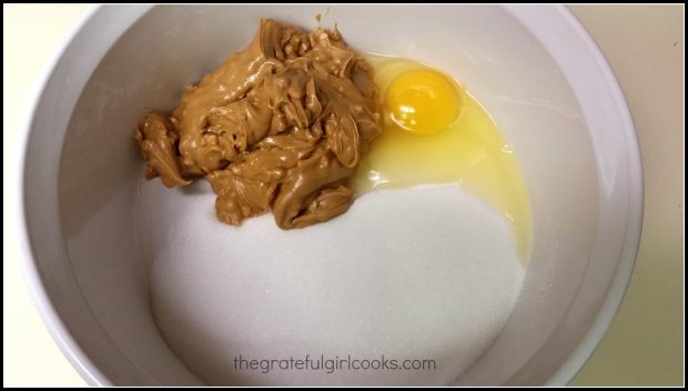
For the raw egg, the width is 7.1 centimetres.
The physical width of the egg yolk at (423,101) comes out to 3.7 centimetres.
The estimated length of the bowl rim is 24.0 centimetres.
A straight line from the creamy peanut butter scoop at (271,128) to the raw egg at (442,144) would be 8.6 centimetres long.
